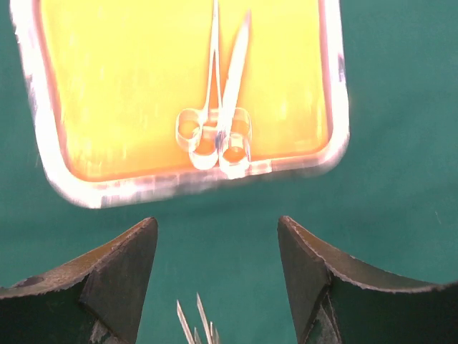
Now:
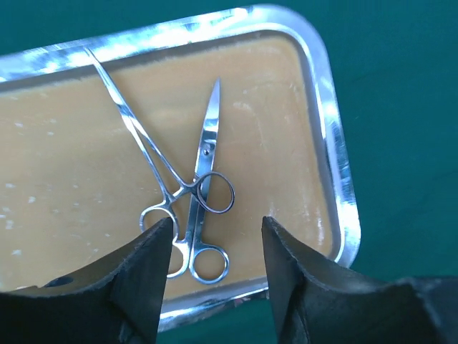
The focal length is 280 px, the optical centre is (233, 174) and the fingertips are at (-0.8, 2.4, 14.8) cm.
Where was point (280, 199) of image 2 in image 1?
[291, 96]
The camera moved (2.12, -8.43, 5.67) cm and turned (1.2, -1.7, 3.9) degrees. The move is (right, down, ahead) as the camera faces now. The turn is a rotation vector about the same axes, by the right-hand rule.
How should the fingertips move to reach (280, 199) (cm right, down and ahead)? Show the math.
Match in image 1: (291, 96)
Lens distortion: small
Without the rotation = (291, 96) rotated by (-1.2, 1.7, -3.9) degrees = (294, 98)
Disparity in y = 98 - 199 = -101 px
Pixels from centre = 98 - 174 = -76 px
Depth = (focal length * move down - pixels from centre * move ahead) / disparity = (280 * (-8.43) - (-76) * 5.67) / (-101) = (-2360.4 - (-430.92)) / (-101) = -1929.48 / (-101) = 19.1 cm
Right of the camera = (x - centre x) * depth / focal length = (280 - 233) * 19.1 / 280 = 3.2 cm
Down from the camera = (y - centre y) * depth / focal length = (199 - 174) * 19.1 / 280 = 1.7 cm
From the fingertips = (right, down, depth) - fingertips = (3.2, 1.7, 19.1) - (-0.8, 2.4, 14.8) = (4.0, -0.7, 4.3) cm
Between the fingers? no
